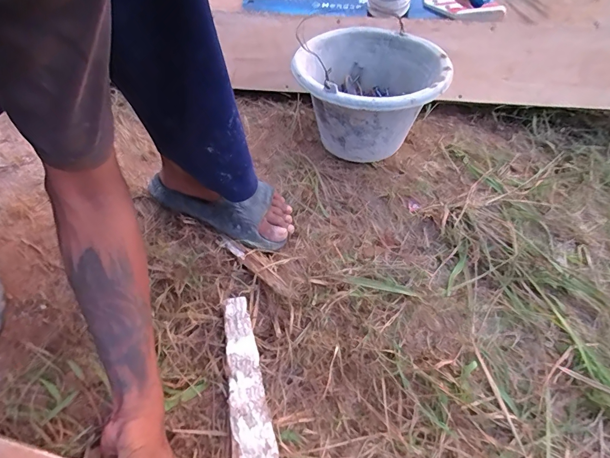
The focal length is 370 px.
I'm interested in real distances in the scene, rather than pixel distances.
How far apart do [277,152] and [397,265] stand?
322mm

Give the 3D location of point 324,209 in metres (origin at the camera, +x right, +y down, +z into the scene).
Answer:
(0.035, -0.034, 0.656)

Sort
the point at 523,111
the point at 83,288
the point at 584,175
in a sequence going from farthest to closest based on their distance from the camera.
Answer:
the point at 523,111 > the point at 584,175 > the point at 83,288

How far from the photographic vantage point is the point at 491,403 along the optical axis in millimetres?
456

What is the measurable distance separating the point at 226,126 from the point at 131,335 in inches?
9.73

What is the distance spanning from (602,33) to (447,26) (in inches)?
11.99

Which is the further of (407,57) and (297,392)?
(407,57)

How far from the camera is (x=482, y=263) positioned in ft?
1.916

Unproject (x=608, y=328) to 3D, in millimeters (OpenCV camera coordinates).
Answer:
(411, 134, 515)

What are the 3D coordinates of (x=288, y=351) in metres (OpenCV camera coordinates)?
(-0.022, 0.160, 0.490)

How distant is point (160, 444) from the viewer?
0.403m

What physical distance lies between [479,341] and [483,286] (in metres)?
0.099

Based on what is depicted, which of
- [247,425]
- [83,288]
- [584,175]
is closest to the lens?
[83,288]

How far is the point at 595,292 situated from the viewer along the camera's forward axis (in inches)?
21.28

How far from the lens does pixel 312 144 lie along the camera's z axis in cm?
75.2

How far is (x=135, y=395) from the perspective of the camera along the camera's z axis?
0.410 meters

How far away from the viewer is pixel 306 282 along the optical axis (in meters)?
0.569

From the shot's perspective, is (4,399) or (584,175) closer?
(4,399)

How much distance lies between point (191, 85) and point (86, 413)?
413 mm

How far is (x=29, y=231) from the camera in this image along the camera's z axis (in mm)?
596

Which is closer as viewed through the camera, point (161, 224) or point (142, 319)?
point (142, 319)

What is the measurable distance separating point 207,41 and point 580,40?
745 millimetres

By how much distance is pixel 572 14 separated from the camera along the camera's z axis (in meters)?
0.774
